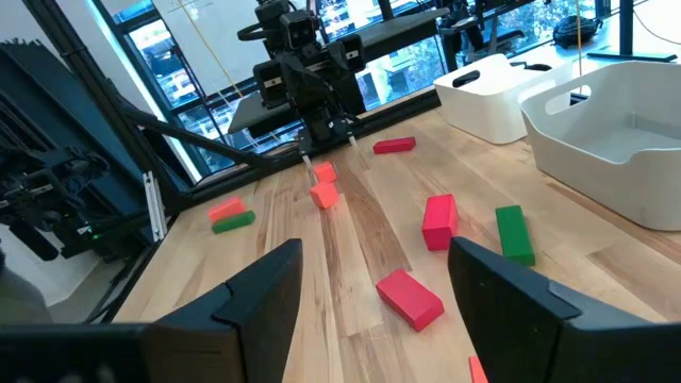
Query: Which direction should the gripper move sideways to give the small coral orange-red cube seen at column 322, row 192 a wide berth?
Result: right
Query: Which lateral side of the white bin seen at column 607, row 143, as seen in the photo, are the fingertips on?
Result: left
